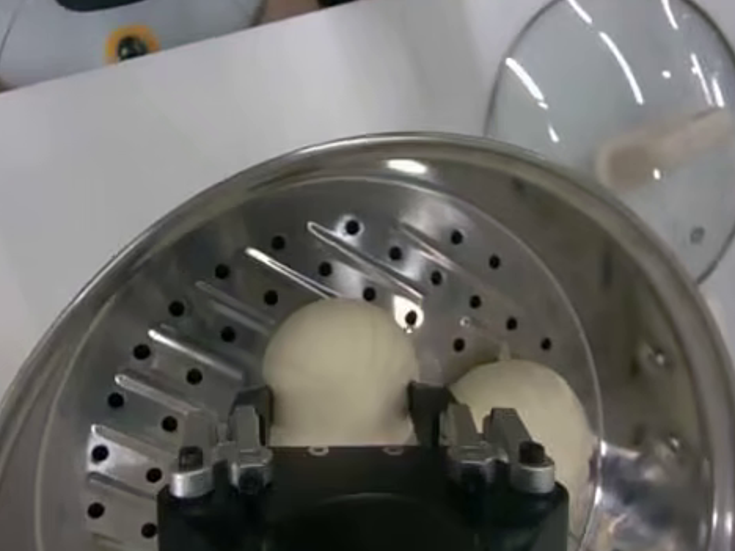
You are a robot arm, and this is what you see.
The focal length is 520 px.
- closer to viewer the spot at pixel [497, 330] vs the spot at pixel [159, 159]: The spot at pixel [497, 330].
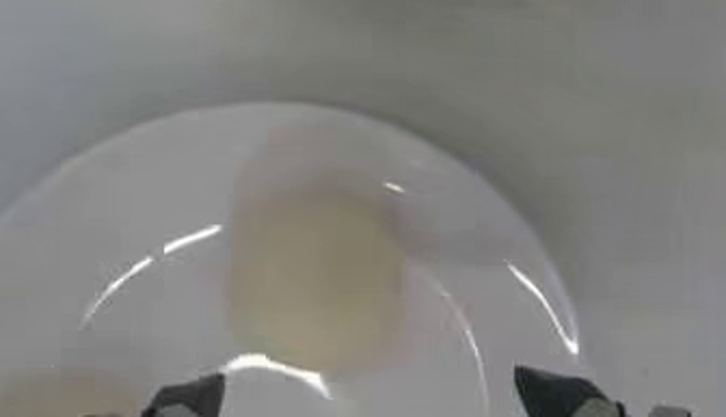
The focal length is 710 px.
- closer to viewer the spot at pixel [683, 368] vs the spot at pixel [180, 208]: The spot at pixel [180, 208].
